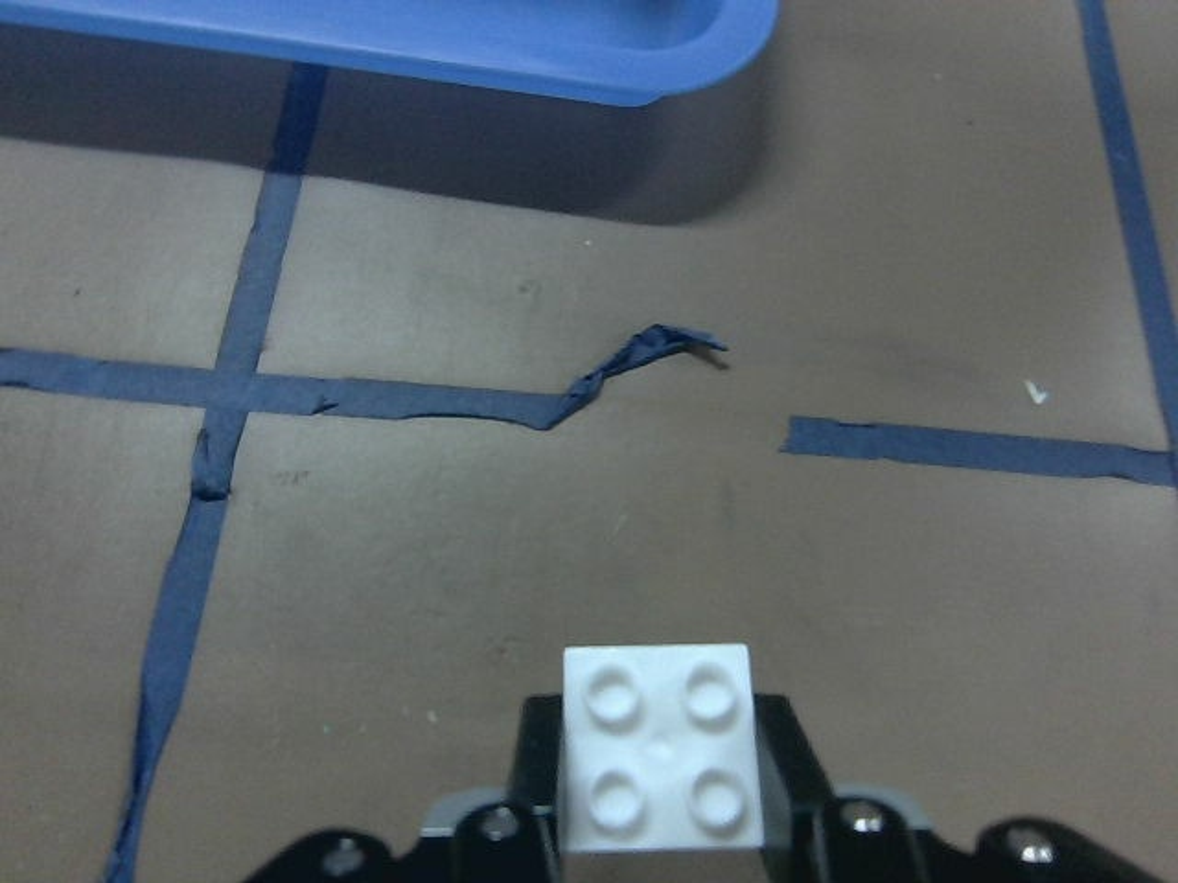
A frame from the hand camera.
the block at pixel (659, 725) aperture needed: 1.2 in
